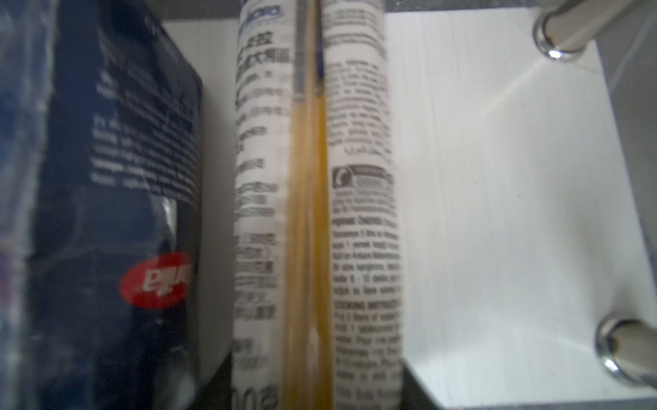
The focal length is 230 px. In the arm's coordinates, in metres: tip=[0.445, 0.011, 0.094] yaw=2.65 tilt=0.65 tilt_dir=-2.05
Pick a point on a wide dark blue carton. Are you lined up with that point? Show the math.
Wide dark blue carton: pixel (101, 84)
Spot straight below the gripper: (312, 321)
Error right in the image ≈ -0.055 m
Error up in the image ≈ 0.073 m
Image right, in the arm's axes = (cos(yaw), sin(yaw)) = (cos(2.65), sin(2.65)) = (-0.882, 0.472)
Image up, in the arm's axes = (-sin(yaw), cos(yaw)) = (-0.472, -0.882)
Move = error right * image right + error up * image up = -0.055 * (-0.882, 0.472) + 0.073 * (-0.472, -0.882) = (0.014, -0.090) m
New position = tip + move = (0.445, 0.011) + (0.014, -0.090) = (0.459, -0.079) m
Distance to move = sqrt(0.014^2 + (-0.090)^2) = 0.091 m
Lined up (within 0.02 m)? 0.091 >= 0.02, so no
